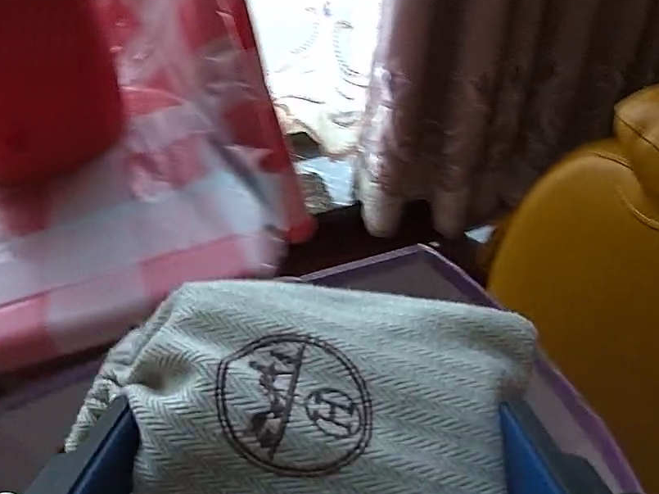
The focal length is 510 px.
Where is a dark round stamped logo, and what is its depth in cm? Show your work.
Pixel: (292, 400)
Edges: (219, 418), (369, 393)
Apparent span = √((369 − 219)² + (418 − 393)²) = 152 px
Actual span ≈ 3.2 cm
Distance from the camera = focal length × actual span / apparent span = 510 × 3.2 / 152 = 10.7 cm
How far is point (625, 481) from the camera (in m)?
0.215
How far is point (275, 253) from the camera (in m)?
0.279
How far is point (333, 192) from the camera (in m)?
1.088
